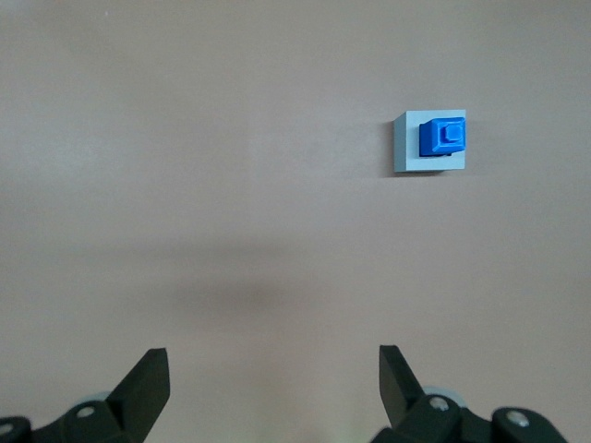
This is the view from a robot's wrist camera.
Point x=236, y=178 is 0.0 inches above the tabletop.
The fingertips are 19.2 inches off the tabletop.
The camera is 25.1 inches above the tabletop.
